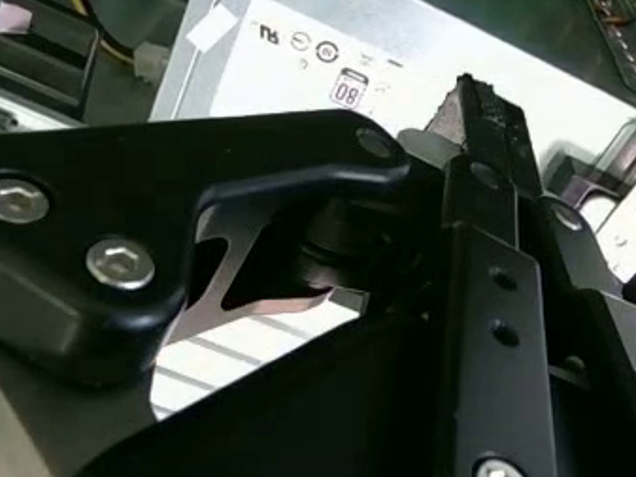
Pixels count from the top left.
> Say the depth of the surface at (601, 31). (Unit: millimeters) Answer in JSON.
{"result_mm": 252}
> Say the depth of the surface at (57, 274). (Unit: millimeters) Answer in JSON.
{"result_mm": 75}
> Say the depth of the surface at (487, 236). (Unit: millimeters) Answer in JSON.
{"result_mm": 101}
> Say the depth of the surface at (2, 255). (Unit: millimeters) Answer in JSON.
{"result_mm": 75}
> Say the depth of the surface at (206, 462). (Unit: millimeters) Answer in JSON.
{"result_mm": 68}
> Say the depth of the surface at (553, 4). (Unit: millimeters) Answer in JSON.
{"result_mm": 254}
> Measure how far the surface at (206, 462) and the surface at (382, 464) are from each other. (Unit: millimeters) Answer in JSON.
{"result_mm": 17}
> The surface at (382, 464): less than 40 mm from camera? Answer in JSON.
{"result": false}
